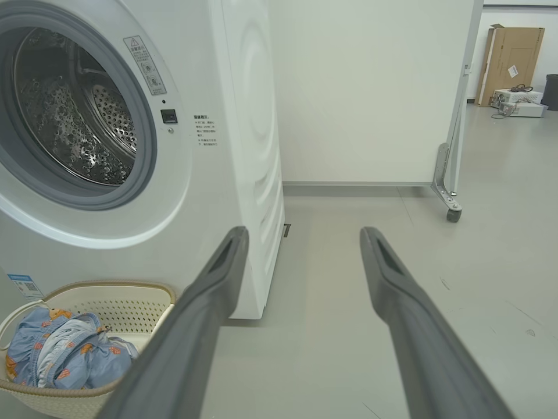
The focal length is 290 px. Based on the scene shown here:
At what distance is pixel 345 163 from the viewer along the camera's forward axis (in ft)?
3.493

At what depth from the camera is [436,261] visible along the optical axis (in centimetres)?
78.3

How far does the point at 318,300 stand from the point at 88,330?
0.479m

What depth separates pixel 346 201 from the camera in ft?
3.764

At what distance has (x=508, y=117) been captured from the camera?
2.210 metres

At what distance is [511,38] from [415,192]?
222.8 centimetres

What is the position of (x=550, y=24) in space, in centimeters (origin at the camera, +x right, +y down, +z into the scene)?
(220.8, -152.0, 222.3)

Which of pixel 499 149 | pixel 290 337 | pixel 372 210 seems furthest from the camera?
pixel 499 149

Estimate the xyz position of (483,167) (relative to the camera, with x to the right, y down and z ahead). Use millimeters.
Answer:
(1000, -209, 1358)

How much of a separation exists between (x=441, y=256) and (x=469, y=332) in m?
0.273

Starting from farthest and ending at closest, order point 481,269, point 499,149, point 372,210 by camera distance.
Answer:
1. point 499,149
2. point 372,210
3. point 481,269

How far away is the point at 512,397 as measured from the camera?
17.44 inches

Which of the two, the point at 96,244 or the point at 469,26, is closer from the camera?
the point at 96,244

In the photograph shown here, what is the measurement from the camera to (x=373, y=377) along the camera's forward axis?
50.5 centimetres

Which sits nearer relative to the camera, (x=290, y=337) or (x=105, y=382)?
(x=105, y=382)

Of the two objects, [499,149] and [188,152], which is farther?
[499,149]

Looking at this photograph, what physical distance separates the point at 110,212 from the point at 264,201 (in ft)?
1.007

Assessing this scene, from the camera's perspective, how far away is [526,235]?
0.852 meters

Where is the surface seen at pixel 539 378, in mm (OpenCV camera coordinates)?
(481, 310, 466)

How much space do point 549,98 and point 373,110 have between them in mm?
2376

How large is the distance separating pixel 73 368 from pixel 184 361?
1.816 feet

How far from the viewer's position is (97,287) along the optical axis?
586mm

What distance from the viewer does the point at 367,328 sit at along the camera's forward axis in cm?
60.5
